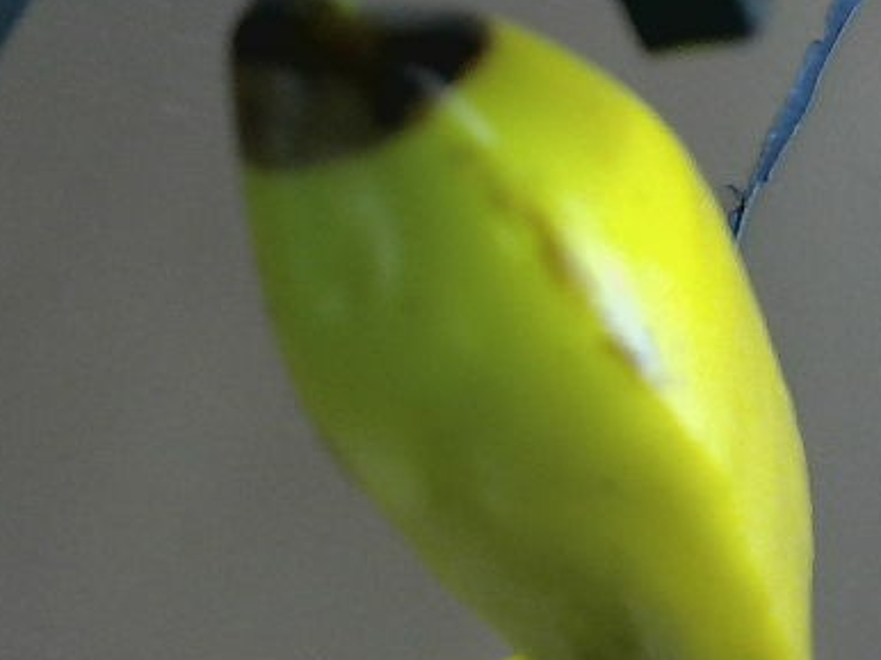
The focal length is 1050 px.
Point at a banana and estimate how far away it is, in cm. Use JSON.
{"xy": [519, 320], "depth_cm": 9.9}
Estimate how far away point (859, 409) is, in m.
0.33
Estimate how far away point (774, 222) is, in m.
0.35
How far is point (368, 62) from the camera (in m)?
0.10
